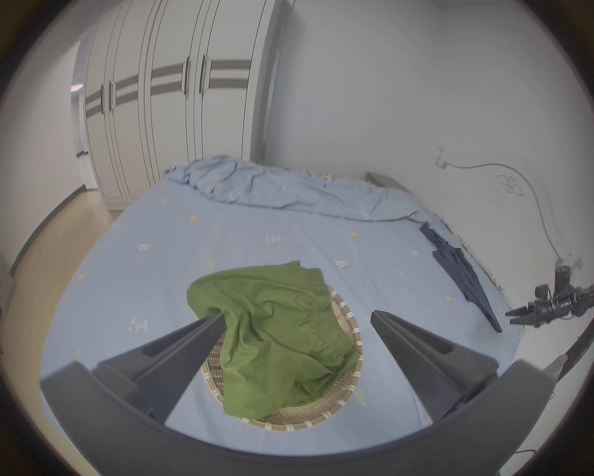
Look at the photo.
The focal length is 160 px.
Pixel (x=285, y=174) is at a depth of 81.8 centimetres.
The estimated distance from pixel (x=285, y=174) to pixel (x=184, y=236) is 58.2 centimetres.
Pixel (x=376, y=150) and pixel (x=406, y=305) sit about 167.0 centimetres from each other.
